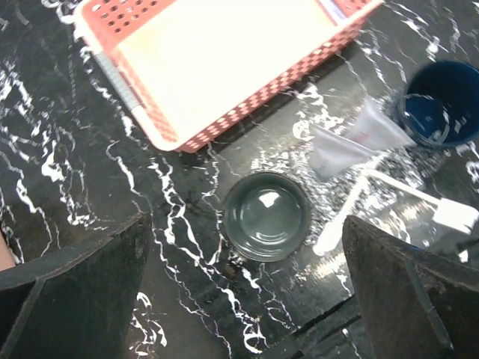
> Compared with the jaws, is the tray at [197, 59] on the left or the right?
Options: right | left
left
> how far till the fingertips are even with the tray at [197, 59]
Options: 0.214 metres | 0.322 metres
0.322 metres
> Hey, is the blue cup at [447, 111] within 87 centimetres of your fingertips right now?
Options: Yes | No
Yes
